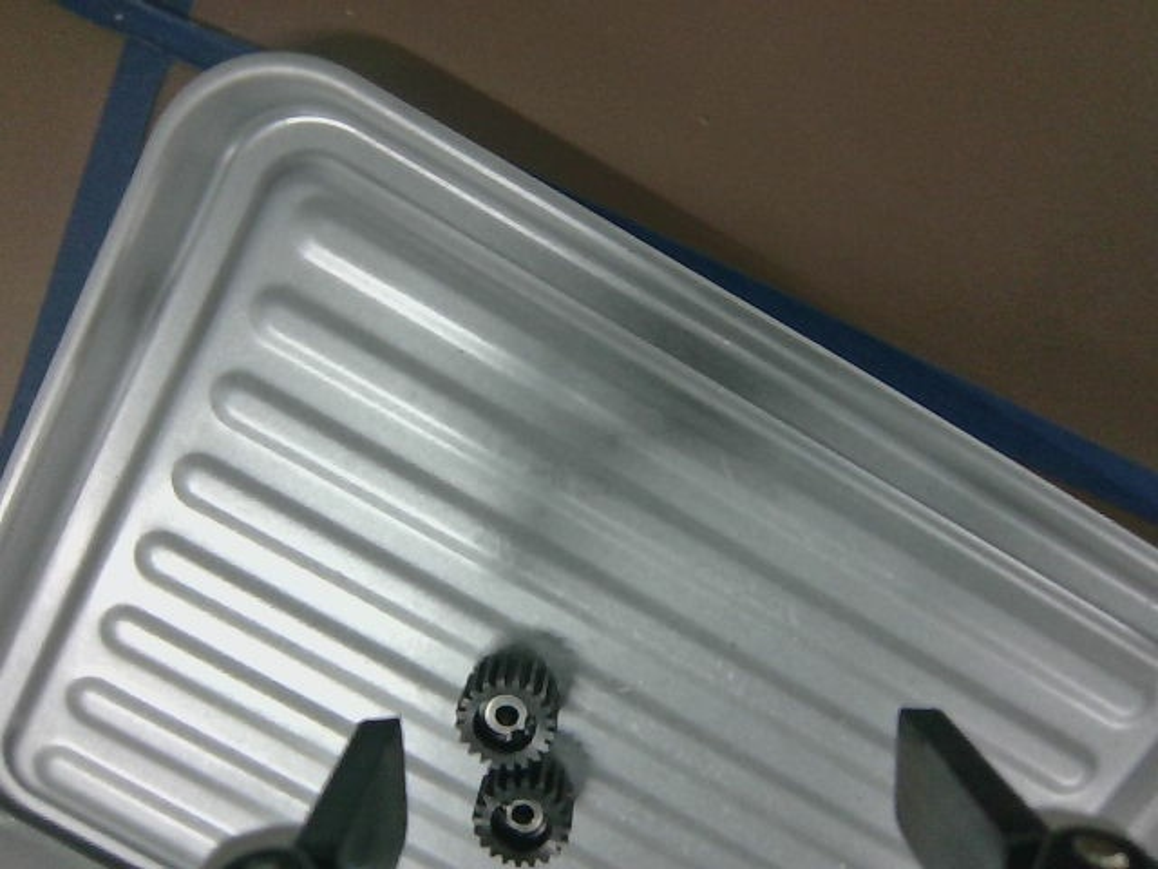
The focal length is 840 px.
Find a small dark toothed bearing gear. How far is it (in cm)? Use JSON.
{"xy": [509, 705], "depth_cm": 18.0}
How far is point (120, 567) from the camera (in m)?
0.186
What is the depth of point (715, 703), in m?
0.186
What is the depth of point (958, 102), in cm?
16.1
